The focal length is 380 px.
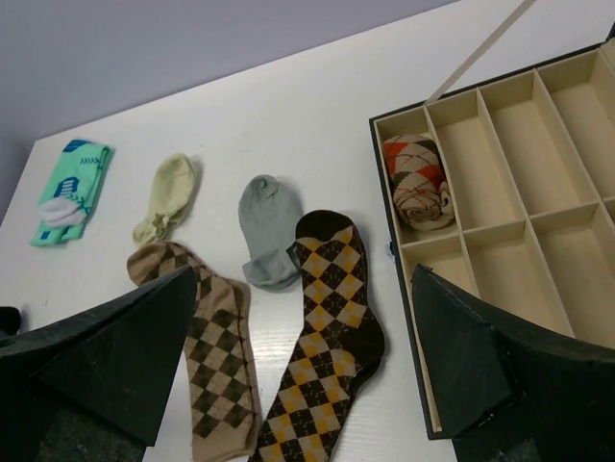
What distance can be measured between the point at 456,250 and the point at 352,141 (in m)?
0.210

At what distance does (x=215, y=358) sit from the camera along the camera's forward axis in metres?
0.444

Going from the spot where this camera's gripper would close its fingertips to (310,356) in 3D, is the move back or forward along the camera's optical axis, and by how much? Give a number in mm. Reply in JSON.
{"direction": "forward", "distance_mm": 247}

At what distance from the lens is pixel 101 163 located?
0.692 meters

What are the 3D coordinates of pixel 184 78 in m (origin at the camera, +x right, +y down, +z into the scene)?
(-0.239, -0.274, 0.683)

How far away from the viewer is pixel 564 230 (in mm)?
360

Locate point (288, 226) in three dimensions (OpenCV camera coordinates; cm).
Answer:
(-3.4, -0.3, 47.9)

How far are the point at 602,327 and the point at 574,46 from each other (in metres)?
0.325

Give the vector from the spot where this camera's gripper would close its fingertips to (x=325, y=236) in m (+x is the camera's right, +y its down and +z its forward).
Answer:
(0.017, -0.010, 0.295)

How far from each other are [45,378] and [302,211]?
1.404ft

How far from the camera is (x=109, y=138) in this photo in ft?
2.429

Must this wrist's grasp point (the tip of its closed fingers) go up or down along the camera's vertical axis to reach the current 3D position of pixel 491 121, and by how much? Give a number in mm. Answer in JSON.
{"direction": "up", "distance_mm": 132}

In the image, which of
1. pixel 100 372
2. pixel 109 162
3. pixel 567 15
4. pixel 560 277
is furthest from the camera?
pixel 109 162

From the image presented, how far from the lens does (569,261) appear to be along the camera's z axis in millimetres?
351

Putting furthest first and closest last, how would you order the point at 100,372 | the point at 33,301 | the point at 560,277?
the point at 33,301 > the point at 560,277 > the point at 100,372

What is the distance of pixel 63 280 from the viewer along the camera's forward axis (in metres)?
0.621

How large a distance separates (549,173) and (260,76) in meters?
0.462

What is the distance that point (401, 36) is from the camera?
1.809 ft

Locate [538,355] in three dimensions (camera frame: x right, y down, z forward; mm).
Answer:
(39, 22, 65)

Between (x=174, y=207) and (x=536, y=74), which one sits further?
(x=174, y=207)

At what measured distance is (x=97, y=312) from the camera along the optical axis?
9.8cm

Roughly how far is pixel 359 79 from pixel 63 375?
0.546 meters

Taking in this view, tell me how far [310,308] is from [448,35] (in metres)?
0.415

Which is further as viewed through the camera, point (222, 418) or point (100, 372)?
point (222, 418)

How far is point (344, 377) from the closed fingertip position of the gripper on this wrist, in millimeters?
256

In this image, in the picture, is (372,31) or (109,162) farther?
(109,162)

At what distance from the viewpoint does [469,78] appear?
18.71 inches
